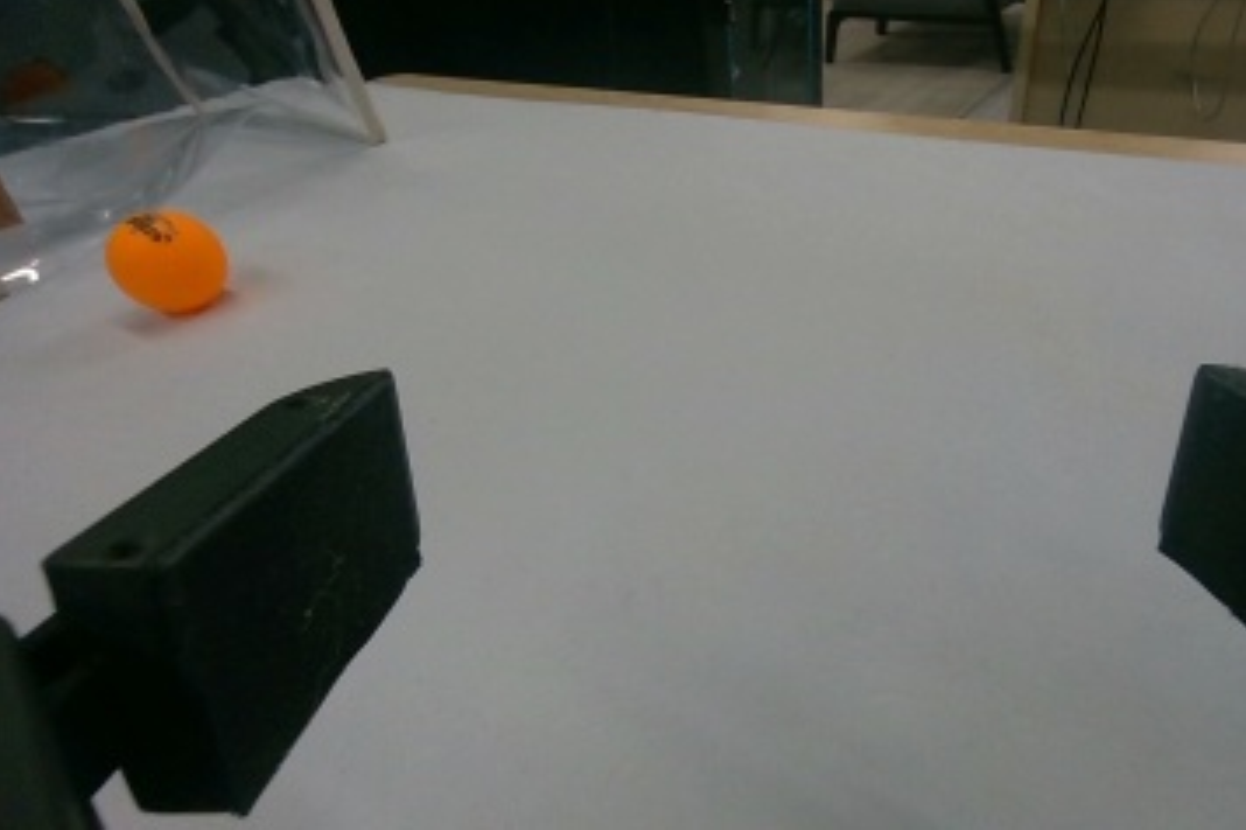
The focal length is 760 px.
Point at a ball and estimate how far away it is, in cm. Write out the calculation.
Location: (162, 257)
Edge pixels: (131, 299), (205, 225)
Span in pixels = √((205 - 131)² + (299 - 225)²) = 105 px
Real span ≈ 4.0 cm
Distance = focal length × real span / span in pixels = 760 × 4.0 / 105 = 29.0 cm
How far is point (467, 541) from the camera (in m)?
0.197
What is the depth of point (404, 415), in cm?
24.3
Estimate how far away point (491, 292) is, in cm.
30.7
